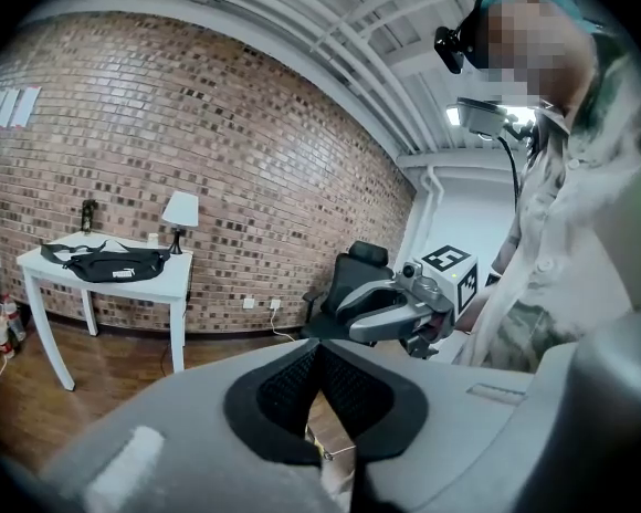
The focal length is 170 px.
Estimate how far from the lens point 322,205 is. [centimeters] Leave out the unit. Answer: 149.0
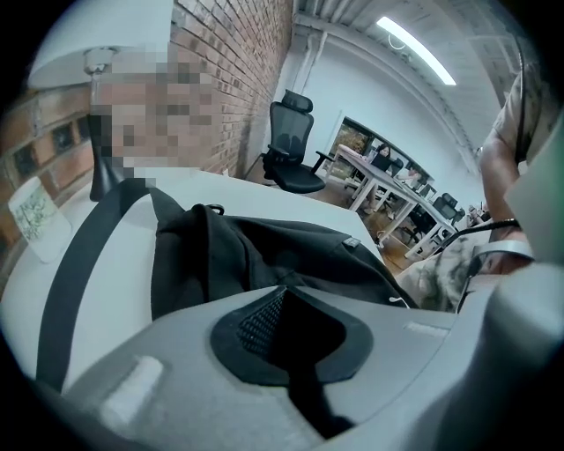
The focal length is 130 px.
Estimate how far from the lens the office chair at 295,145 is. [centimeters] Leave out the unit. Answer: 123.2
